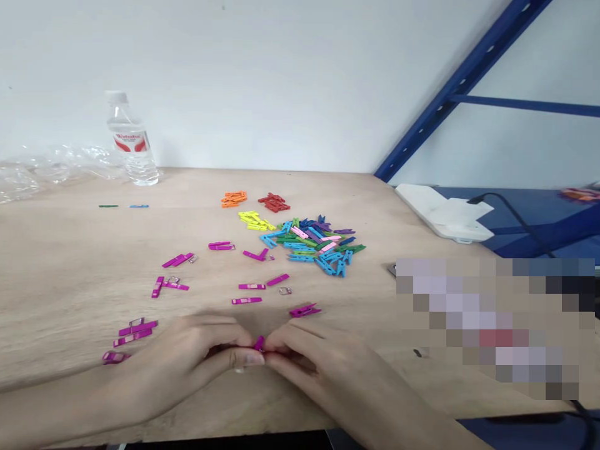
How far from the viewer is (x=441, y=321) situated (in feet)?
1.04

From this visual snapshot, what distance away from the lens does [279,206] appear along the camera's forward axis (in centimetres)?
42.6

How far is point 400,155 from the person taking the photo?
2.217 ft

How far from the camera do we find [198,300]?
0.22 m

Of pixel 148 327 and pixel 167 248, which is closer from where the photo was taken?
pixel 148 327

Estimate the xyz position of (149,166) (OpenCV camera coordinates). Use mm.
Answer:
(-308, -165, 341)

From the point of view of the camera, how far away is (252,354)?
0.567ft

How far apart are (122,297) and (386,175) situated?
765 millimetres

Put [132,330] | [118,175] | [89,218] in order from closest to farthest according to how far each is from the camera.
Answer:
[132,330]
[89,218]
[118,175]

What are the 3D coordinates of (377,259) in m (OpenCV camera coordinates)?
(0.112, 0.071, 0.375)

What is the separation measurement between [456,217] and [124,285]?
1.839 feet

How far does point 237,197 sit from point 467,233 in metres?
0.44

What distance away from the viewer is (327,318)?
0.852 ft

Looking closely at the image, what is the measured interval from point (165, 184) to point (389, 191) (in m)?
0.58

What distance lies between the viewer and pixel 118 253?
0.23 m

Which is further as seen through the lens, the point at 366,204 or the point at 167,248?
the point at 366,204

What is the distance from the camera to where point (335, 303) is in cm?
28.3

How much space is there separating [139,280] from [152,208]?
7.47 inches

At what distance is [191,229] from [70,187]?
0.32m

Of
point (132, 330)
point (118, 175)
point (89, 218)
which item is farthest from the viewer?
point (118, 175)

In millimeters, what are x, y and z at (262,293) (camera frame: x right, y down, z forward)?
(-48, 116, 259)

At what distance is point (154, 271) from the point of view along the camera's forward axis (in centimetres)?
23.1
